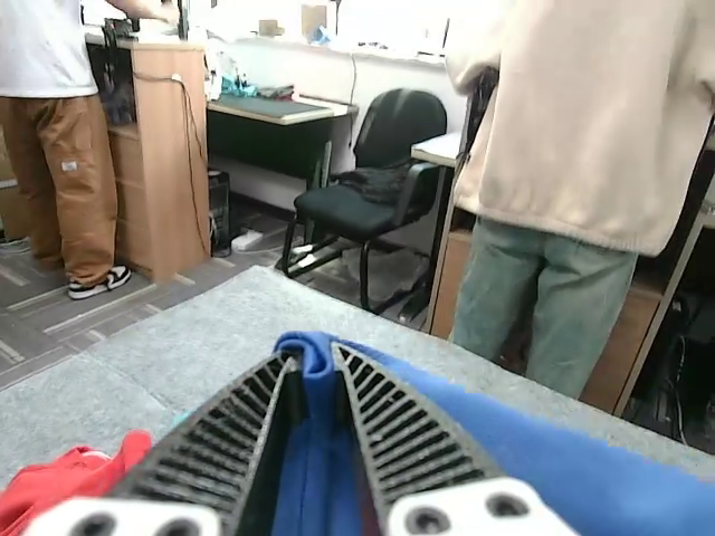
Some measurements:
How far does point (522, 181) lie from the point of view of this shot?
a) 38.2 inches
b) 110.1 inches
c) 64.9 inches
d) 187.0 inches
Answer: a
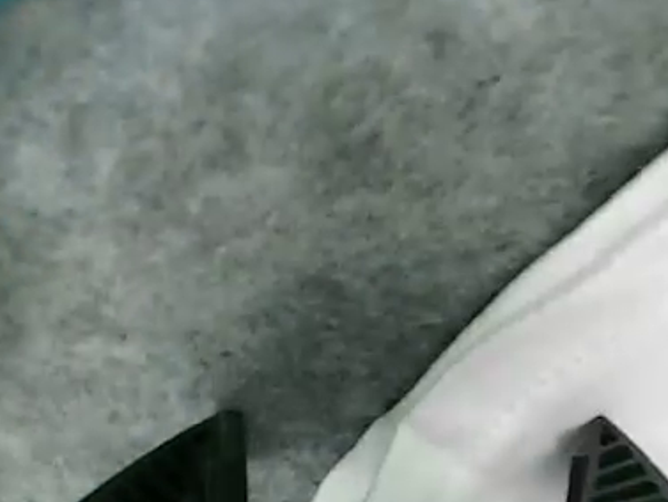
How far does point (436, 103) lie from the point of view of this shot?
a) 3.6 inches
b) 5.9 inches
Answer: a
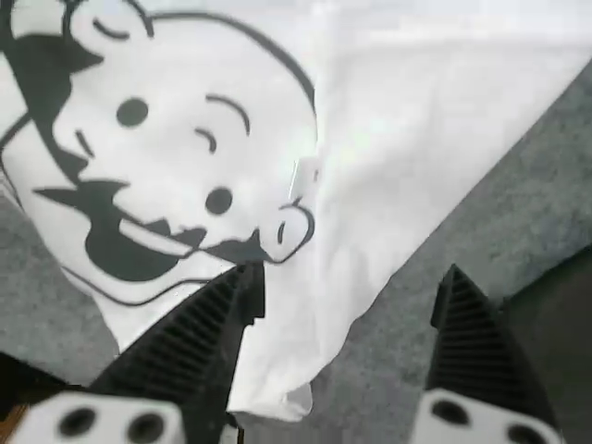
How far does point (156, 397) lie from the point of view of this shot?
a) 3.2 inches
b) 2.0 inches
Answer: a
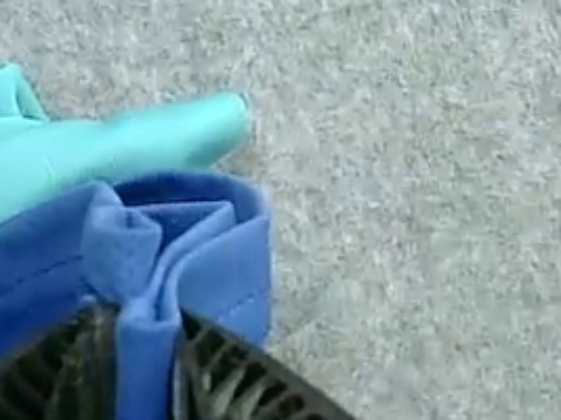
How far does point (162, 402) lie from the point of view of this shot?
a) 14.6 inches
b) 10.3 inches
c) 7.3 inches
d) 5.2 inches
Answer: d
